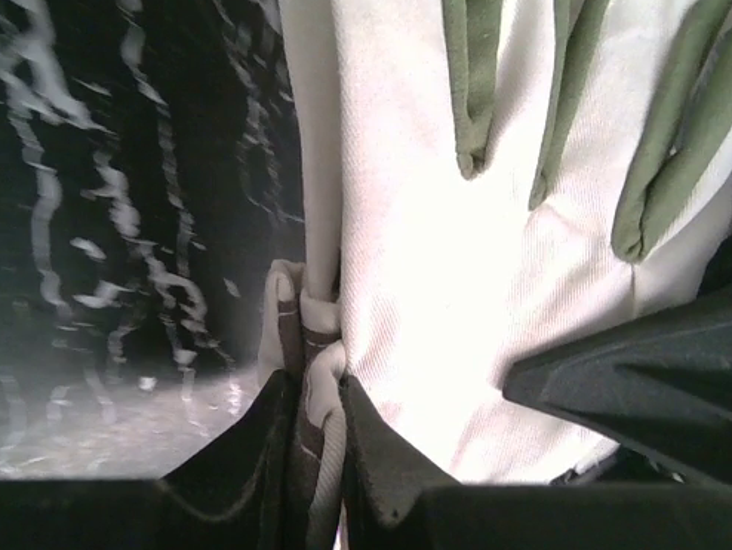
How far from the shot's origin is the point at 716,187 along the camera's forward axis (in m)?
0.161

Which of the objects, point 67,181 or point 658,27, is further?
point 67,181

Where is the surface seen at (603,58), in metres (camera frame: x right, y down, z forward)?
(0.059, -0.054, 0.153)

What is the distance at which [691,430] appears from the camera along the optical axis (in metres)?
0.181

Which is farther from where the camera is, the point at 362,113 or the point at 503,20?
the point at 503,20

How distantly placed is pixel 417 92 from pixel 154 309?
0.178 meters

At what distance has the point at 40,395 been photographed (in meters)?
0.230

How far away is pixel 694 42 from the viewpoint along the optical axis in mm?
155

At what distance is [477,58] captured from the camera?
0.136 metres

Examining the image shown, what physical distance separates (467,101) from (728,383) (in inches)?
4.52

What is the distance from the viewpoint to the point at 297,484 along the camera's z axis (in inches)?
4.21

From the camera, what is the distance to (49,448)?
0.776 feet

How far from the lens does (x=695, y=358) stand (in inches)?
6.81

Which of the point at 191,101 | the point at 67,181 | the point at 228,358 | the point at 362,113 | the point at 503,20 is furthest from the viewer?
the point at 228,358

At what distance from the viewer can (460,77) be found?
0.417 feet

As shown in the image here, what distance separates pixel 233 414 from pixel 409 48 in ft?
0.740

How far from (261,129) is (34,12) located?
101 mm

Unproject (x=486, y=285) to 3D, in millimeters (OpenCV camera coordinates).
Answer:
(33, 3, 162)

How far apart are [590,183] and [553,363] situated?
55 mm

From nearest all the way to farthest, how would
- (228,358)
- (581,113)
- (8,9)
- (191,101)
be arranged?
(581,113), (8,9), (191,101), (228,358)

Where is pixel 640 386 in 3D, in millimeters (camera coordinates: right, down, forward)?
(83, 34, 180)

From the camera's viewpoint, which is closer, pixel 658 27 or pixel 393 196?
pixel 393 196
